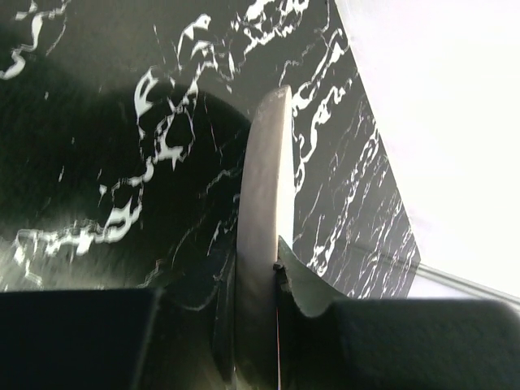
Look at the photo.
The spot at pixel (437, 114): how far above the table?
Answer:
Measured up from the table, the spot at pixel (437, 114) is at 7.7 cm.
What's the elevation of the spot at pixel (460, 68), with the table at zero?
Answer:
The spot at pixel (460, 68) is 10.1 cm above the table.
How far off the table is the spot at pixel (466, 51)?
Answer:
Measured up from the table, the spot at pixel (466, 51) is at 10.6 cm.
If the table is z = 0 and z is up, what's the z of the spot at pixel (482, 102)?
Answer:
Measured up from the table, the spot at pixel (482, 102) is at 12.0 cm.
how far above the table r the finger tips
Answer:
The fingertips are 8.4 cm off the table.
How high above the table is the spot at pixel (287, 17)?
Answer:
Relative to the table, the height of the spot at pixel (287, 17) is 0.0 cm.
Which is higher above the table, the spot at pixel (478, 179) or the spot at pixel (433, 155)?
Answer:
Of the spot at pixel (478, 179) and the spot at pixel (433, 155), the spot at pixel (478, 179) is higher.
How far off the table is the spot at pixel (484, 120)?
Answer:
Relative to the table, the height of the spot at pixel (484, 120) is 12.3 cm.
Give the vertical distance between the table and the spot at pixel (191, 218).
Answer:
Measured up from the table, the spot at pixel (191, 218) is at 0.0 cm.
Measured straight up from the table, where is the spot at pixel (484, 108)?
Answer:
The spot at pixel (484, 108) is 12.2 cm above the table.
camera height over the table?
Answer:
The camera is 17.4 cm above the table.
